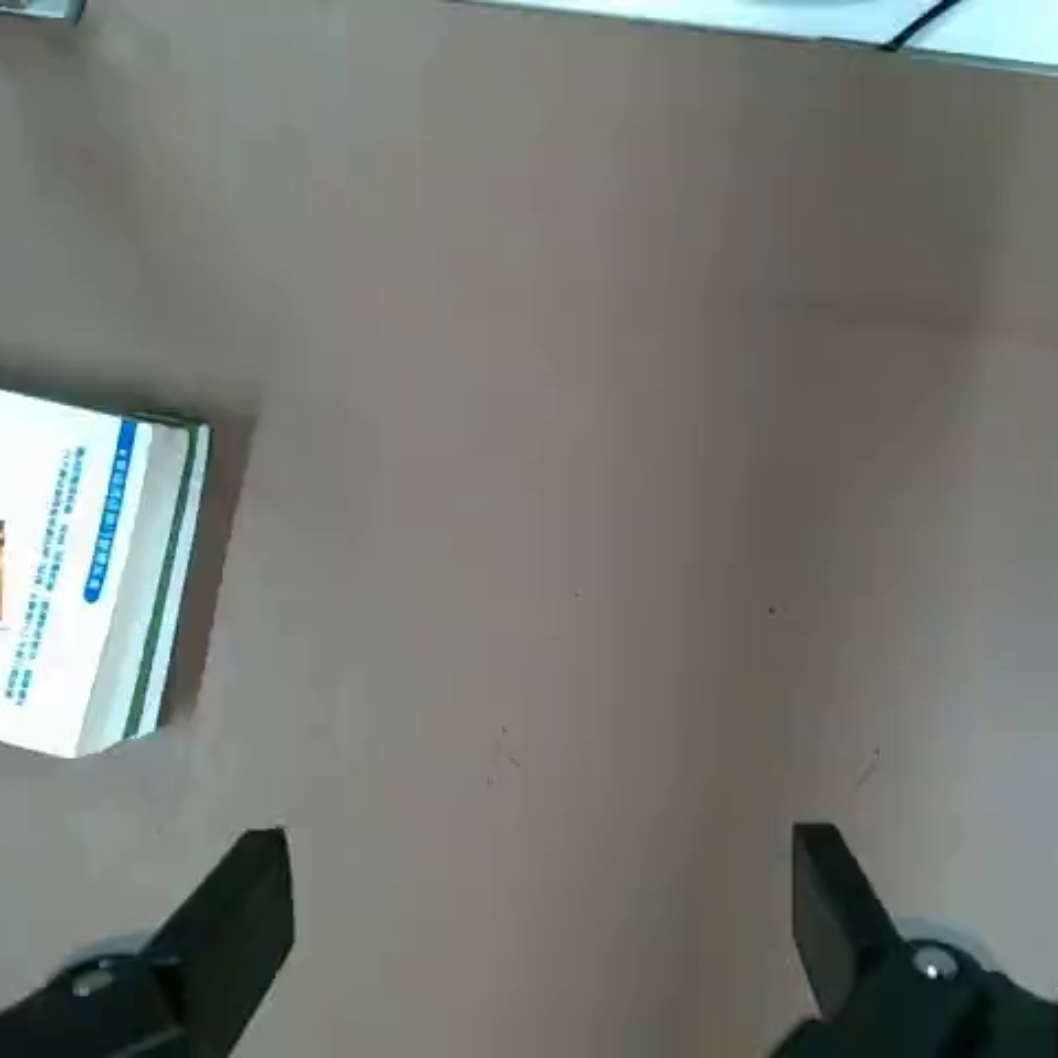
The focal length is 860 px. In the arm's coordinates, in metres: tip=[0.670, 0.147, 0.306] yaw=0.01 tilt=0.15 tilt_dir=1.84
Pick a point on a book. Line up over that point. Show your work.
Book: pixel (42, 516)
Where the gripper would land: (603, 652)
Gap right in the picture ≈ -0.272 m
Gap up in the picture ≈ 0.072 m
Picture right, in the arm's axes = (cos(yaw), sin(yaw)) = (cos(0.01), sin(0.01)) = (1.000, 0.010)
Picture up, in the arm's axes = (-sin(yaw), cos(yaw)) = (-0.010, 1.000)
Move = gap right × picture right + gap up × picture up = -0.272 × (1.000, 0.010) + 0.072 × (-0.010, 1.000) = (-0.273, 0.069) m
Goal = tip + move = (0.670, 0.147) + (-0.273, 0.069) = (0.397, 0.216) m
Distance to move = √((-0.273)² + 0.069²) = 0.282 m
Lined up already (within 0.02 m)? 0.282 ≥ 0.02, so no
